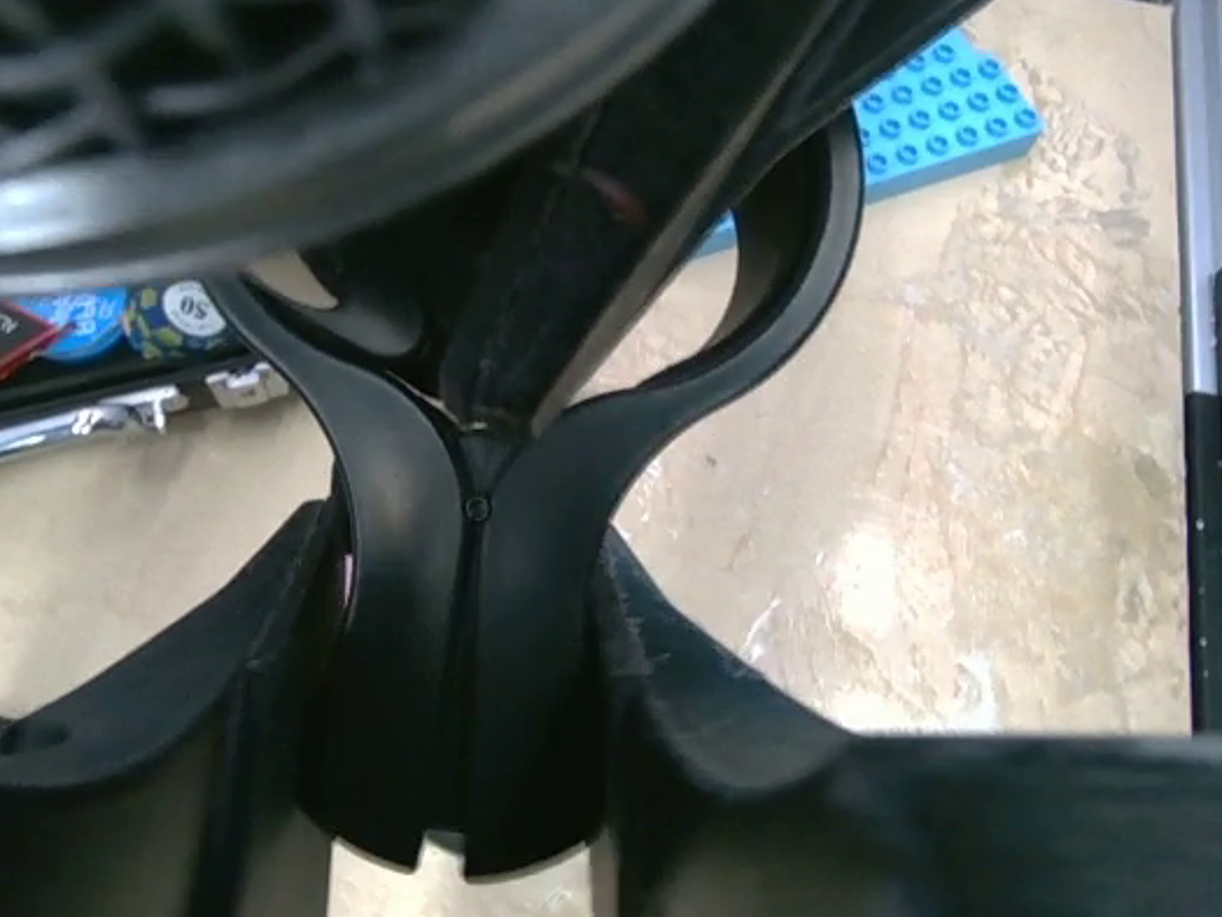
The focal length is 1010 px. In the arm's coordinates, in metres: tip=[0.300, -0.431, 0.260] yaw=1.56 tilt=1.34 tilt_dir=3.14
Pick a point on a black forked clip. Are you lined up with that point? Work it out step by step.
Black forked clip: pixel (474, 575)
Spot straight below the gripper: (467, 534)
Offset right in the picture ≈ 0.003 m
Offset up in the picture ≈ -0.019 m
Picture right, in the arm's axes = (cos(yaw), sin(yaw)) = (cos(1.56), sin(1.56)) = (0.011, 1.000)
Picture up, in the arm's axes = (-sin(yaw), cos(yaw)) = (-1.000, 0.011)
Move = offset right × picture right + offset up × picture up = 0.003 × (0.011, 1.000) + (-0.019) × (-1.000, 0.011) = (0.019, 0.003) m
Target = tip + move = (0.300, -0.431) + (0.019, 0.003) = (0.319, -0.428) m
Length of the move = √(0.019² + 0.003²) = 0.019 m
Lined up (within 0.02 m)? 0.019 < 0.02, so yes
